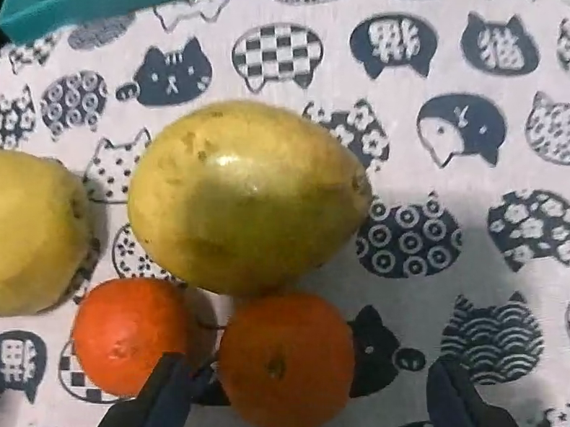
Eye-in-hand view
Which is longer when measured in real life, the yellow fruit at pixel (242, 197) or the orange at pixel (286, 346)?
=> The yellow fruit.
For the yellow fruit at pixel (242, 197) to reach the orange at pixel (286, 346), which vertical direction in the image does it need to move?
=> Down.
